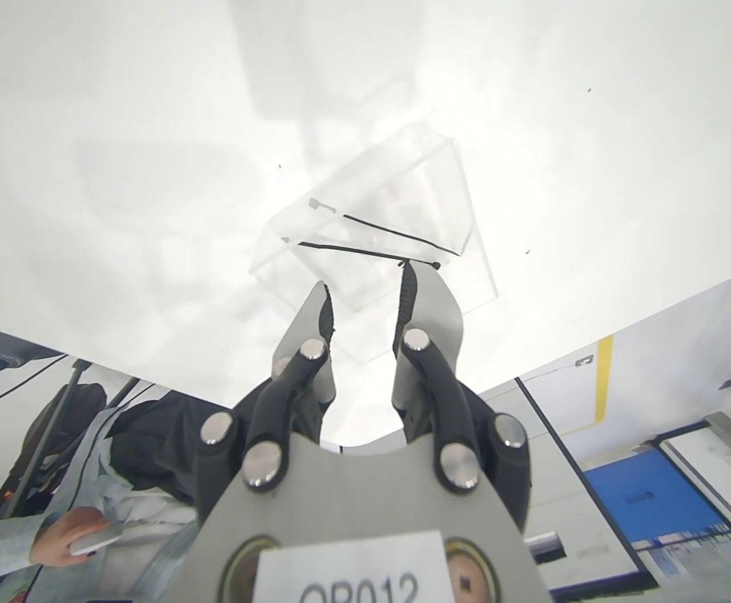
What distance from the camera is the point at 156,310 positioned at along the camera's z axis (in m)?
0.158

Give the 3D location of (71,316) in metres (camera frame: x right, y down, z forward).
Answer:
(-0.177, 0.016, 0.150)

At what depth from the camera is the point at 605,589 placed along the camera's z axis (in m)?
0.512

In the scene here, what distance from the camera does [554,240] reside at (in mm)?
182

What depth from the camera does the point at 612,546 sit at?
1.806 ft

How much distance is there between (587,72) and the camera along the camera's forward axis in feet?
0.391

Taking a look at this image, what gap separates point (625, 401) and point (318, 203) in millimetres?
3352

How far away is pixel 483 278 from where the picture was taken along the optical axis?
0.638ft

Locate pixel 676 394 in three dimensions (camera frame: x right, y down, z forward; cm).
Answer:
(278.1, 96.4, 234.0)

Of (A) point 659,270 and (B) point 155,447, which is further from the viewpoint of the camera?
(B) point 155,447

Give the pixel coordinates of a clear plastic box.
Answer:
[457,188]

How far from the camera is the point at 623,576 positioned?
506 mm

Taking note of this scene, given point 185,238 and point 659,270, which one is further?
point 659,270

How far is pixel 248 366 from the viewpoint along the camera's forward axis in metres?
0.207

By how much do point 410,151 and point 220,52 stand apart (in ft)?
0.279

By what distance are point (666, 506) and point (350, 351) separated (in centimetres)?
432.8

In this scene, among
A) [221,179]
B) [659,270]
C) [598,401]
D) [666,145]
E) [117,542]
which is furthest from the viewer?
[598,401]

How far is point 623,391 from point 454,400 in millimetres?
3111
